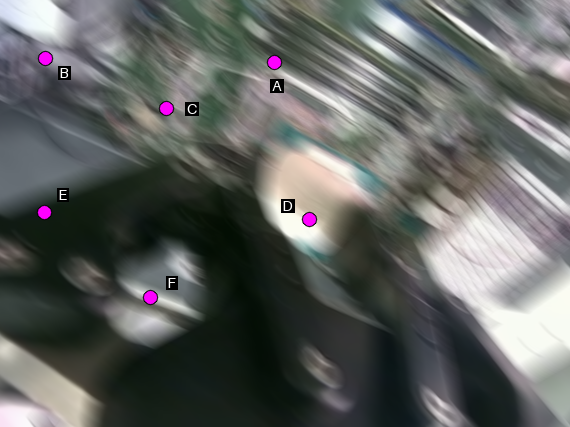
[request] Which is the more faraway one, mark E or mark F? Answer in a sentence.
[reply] Mark F is the farther one.
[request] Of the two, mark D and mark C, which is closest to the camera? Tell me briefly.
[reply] Mark D.
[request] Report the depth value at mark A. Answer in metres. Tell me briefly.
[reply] Close to 0.278 meters.
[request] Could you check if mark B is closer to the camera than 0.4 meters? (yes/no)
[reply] yes
